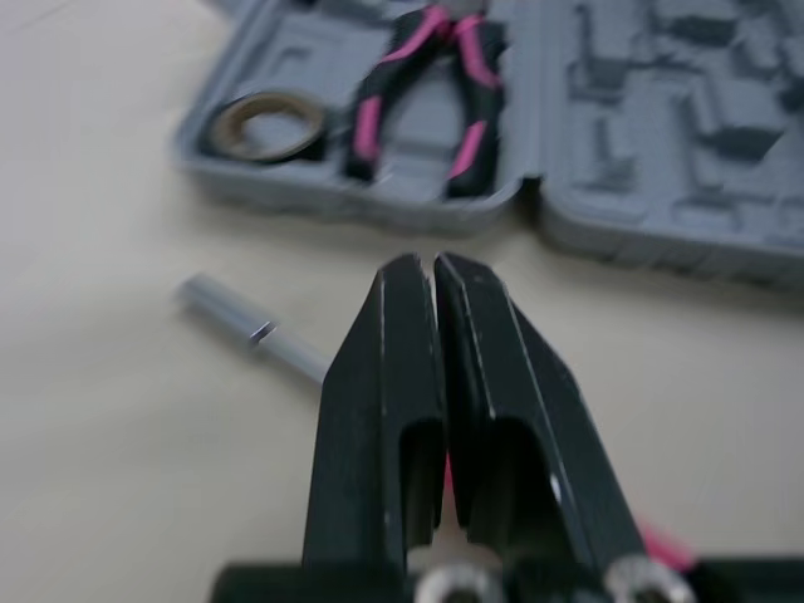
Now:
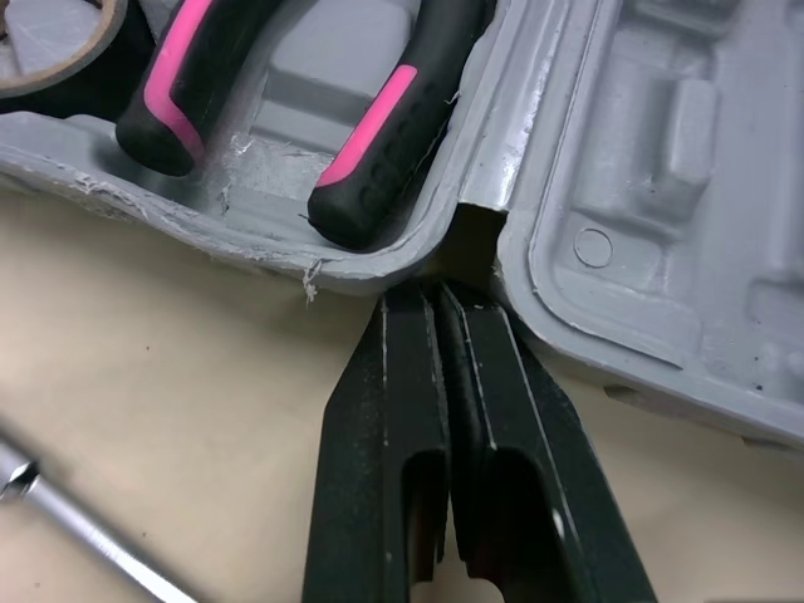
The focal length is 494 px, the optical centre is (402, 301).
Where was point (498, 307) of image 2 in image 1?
on the gripper
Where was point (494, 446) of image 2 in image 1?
on the gripper
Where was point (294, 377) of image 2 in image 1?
hidden
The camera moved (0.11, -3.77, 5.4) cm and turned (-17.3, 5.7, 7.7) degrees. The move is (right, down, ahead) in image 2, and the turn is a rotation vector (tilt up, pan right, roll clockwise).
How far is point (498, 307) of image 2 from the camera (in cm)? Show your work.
Same point in image 1: it moves with the camera, so can't triangulate
Depth: about 7.4 cm
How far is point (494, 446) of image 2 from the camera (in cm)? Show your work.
Same point in image 1: it moves with the camera, so can't triangulate
Depth: about 5.6 cm
